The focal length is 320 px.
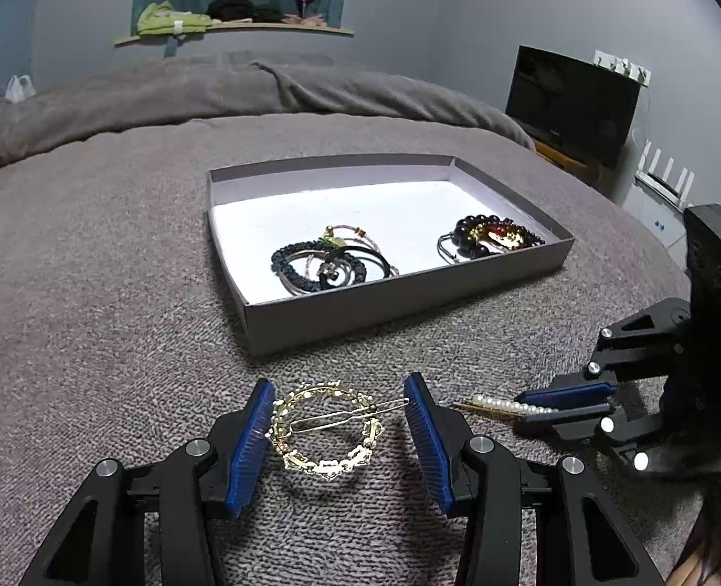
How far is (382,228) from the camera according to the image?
26.9cm

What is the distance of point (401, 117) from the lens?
71.4 cm

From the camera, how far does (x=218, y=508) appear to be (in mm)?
58

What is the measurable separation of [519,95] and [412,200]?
5.198 ft

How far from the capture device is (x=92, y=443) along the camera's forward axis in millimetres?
97

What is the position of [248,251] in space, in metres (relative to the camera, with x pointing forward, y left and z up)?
(0.222, 0.080, 0.030)

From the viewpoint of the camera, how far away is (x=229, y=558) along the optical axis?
7.8 cm

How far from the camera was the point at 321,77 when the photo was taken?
0.63 meters

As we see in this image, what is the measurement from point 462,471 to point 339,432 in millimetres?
69

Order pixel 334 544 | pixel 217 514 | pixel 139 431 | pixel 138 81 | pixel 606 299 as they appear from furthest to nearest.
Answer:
pixel 138 81
pixel 606 299
pixel 139 431
pixel 334 544
pixel 217 514

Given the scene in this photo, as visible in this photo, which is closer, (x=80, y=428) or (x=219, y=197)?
(x=80, y=428)

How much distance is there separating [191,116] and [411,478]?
0.73 meters

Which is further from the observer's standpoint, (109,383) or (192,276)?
(192,276)

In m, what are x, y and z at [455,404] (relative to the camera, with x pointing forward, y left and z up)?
(0.146, -0.047, -0.054)

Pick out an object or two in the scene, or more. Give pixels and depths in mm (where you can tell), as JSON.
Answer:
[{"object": "box", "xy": [393, 303], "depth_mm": 173}, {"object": "gold clip", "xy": [325, 432]}]

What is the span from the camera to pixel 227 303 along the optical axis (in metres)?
0.18

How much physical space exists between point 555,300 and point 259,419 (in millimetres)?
234

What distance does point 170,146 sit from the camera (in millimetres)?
418
